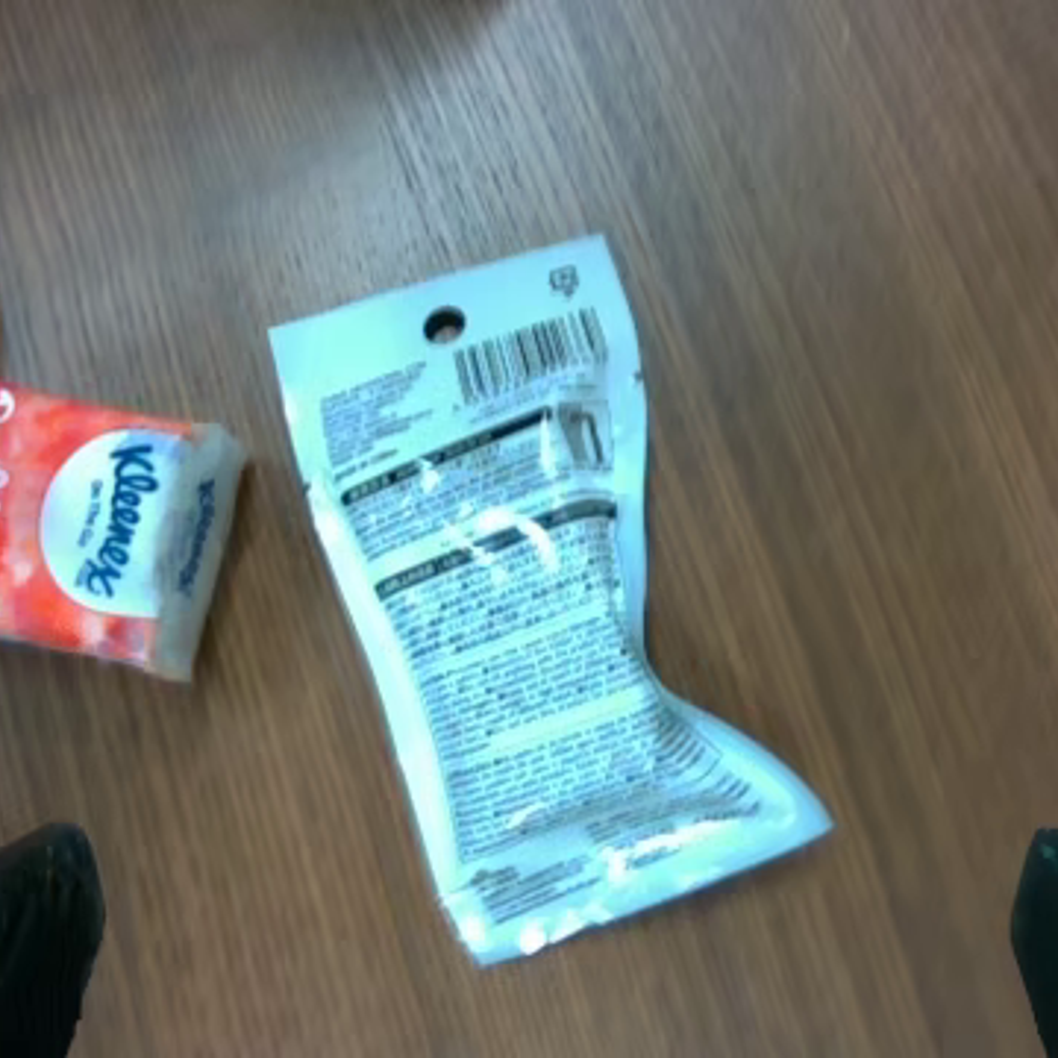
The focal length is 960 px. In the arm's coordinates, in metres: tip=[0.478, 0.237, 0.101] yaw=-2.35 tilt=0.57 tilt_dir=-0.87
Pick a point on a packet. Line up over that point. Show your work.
Packet: pixel (598, 803)
Where the gripper would land: (532, 774)
Error right in the image ≈ 0.013 m
Error up in the image ≈ -0.005 m
Image right, in the arm's axes = (cos(yaw), sin(yaw)) = (cos(-2.35), sin(-2.35)) = (-0.703, -0.711)
Image up, in the arm's axes = (-sin(yaw), cos(yaw)) = (0.711, -0.703)
Move = error right * image right + error up * image up = 0.013 * (-0.703, -0.711) + (-0.005) * (0.711, -0.703) = (-0.013, -0.006) m
New position = tip + move = (0.478, 0.237) + (-0.013, -0.006) = (0.465, 0.231) m
Distance to move = sqrt((-0.013)^2 + (-0.006)^2) = 0.014 m
Lined up before moving (within 0.02 m)? 0.014 < 0.02, so yes
